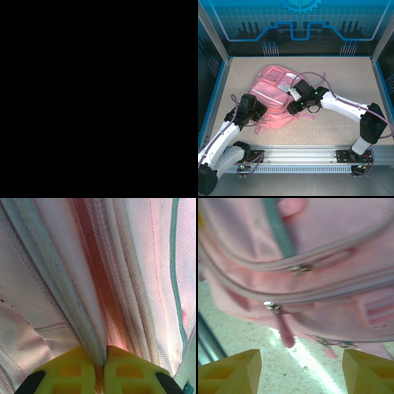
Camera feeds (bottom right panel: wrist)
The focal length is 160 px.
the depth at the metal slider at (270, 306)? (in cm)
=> 14.1 centimetres
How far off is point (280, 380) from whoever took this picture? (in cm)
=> 24.2 centimetres
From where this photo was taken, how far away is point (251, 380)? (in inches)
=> 3.1 inches
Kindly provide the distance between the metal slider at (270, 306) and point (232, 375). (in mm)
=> 81 millimetres
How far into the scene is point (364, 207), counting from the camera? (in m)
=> 0.106 metres
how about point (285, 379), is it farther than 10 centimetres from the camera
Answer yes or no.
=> yes
